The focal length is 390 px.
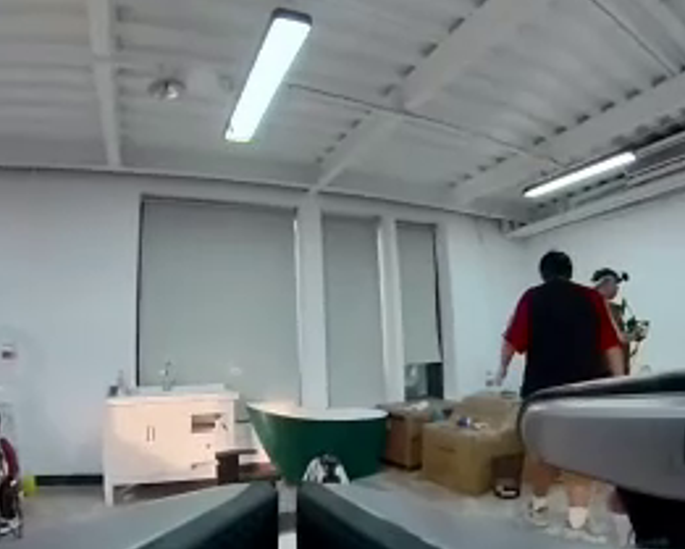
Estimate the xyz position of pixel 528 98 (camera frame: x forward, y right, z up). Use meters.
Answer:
(2.798, 1.423, 1.321)

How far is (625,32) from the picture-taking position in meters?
2.015

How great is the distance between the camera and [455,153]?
3.729m

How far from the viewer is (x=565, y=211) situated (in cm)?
468.6

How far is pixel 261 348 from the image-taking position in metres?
3.631

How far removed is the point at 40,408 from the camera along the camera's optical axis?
2513mm

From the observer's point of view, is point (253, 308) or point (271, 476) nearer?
point (271, 476)

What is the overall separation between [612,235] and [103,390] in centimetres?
548.8

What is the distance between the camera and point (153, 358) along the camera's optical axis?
3.129m

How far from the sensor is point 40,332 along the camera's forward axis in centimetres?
263.8

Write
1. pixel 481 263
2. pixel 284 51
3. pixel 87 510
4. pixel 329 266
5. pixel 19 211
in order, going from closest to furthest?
pixel 284 51
pixel 87 510
pixel 19 211
pixel 329 266
pixel 481 263

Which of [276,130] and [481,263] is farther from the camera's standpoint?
[481,263]

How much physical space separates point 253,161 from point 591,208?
3.781m

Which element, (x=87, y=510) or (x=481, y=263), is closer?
(x=87, y=510)

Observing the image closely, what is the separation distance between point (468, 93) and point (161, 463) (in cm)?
347.7

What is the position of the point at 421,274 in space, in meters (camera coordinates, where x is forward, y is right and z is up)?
(4.671, 0.924, 0.001)

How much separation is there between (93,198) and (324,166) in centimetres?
213.0

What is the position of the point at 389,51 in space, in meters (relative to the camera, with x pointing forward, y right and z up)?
(2.271, 0.310, 1.357)

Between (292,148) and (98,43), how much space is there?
1.983 meters

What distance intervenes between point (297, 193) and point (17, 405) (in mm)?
3210

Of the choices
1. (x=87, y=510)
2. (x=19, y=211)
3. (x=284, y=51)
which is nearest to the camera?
(x=284, y=51)

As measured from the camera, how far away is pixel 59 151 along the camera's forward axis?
278.8 cm

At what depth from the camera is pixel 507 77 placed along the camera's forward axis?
2551 mm
